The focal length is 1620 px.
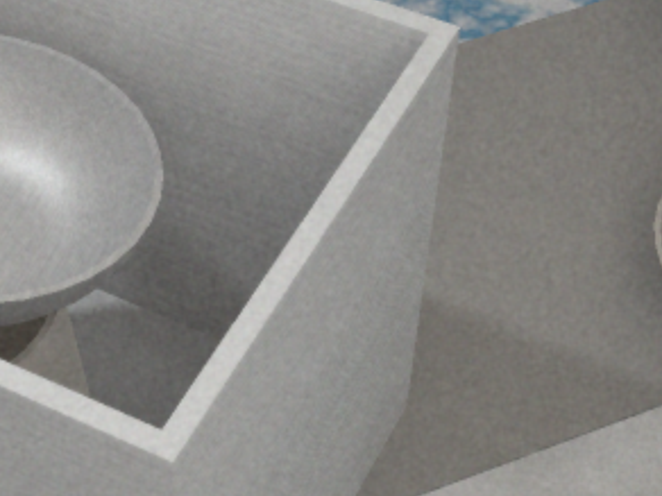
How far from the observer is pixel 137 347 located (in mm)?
731

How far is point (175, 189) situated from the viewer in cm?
67.4

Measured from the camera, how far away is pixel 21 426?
1.507 ft

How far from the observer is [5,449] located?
18.66 inches

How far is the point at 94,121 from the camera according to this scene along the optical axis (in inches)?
24.22

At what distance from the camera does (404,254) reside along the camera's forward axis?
0.60 m

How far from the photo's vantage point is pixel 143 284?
0.73 m
